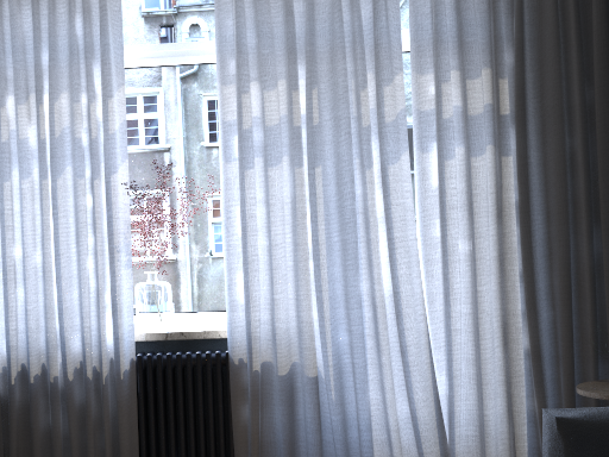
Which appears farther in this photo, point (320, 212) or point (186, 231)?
point (186, 231)

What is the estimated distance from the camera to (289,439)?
481 cm

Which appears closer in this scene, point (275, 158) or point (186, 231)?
point (275, 158)

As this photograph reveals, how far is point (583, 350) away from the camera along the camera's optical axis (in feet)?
16.0

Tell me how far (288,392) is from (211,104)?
1493mm

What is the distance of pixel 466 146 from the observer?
488 cm

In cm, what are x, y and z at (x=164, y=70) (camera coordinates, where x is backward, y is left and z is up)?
(-527, 70, 79)

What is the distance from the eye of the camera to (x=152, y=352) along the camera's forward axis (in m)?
4.95

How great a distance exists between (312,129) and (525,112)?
37.5 inches

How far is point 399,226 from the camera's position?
15.9 feet

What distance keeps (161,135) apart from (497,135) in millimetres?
1627

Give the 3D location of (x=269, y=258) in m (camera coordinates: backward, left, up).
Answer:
(-4.85, 0.16, -0.14)

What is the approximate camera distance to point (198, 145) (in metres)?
5.27

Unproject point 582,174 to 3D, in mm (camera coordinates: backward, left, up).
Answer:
(-4862, -1227, 239)

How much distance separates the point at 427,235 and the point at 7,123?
6.59 feet

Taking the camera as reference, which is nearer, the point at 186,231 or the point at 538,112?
the point at 538,112

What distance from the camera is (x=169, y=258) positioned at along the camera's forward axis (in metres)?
5.25

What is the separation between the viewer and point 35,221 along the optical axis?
4843mm

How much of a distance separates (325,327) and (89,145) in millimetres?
1368

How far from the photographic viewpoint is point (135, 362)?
4.87 m

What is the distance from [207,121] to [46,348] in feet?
4.52
